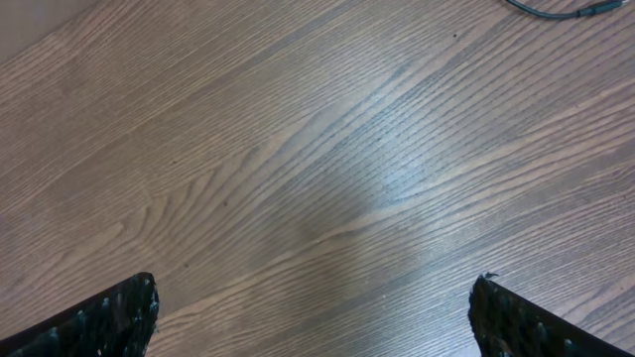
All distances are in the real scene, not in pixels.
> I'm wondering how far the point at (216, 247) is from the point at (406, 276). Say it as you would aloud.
Eight inches.
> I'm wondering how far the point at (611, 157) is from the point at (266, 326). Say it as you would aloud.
Fifteen inches.
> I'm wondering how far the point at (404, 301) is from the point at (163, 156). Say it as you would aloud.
Twelve inches.
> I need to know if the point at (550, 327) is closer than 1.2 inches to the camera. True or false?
False.
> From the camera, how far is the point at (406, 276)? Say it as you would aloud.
Thirteen inches.
